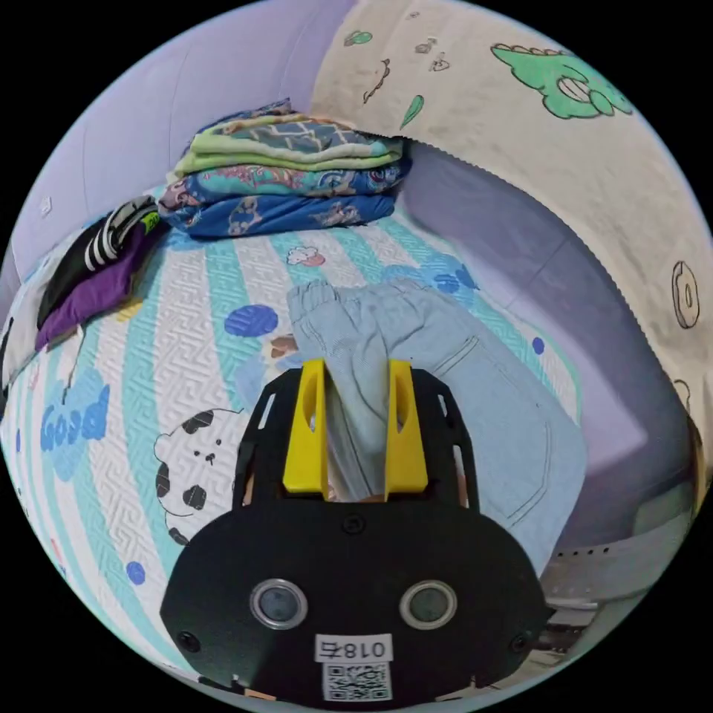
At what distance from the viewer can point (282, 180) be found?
28.7 cm

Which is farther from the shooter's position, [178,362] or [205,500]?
[178,362]

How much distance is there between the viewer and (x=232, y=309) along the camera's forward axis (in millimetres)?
249

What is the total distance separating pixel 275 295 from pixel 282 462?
270 millimetres

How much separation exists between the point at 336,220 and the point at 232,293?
0.288 m

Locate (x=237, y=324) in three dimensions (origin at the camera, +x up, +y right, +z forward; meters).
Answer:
(0.051, -0.157, 0.240)

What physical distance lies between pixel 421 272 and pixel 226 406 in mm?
386

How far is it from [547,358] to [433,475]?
39.4 cm

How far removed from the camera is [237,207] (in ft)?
0.914

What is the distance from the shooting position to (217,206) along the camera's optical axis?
0.255 meters

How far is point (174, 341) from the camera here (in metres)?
0.205

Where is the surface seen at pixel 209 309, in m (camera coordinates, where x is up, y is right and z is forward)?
(0.075, -0.207, 0.241)

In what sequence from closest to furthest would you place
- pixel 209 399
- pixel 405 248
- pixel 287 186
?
pixel 209 399, pixel 287 186, pixel 405 248

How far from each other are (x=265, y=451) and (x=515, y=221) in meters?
0.502

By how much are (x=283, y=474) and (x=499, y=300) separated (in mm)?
452

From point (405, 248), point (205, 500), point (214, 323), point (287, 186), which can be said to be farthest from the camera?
point (405, 248)

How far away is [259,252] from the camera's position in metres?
0.323

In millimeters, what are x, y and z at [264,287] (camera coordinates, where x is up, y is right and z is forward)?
(115, -142, 283)

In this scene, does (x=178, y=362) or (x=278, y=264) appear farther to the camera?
(x=278, y=264)

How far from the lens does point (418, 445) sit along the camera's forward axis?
71 millimetres

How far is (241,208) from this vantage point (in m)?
0.284

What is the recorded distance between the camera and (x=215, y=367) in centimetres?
20.6

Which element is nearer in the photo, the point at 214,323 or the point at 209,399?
the point at 209,399
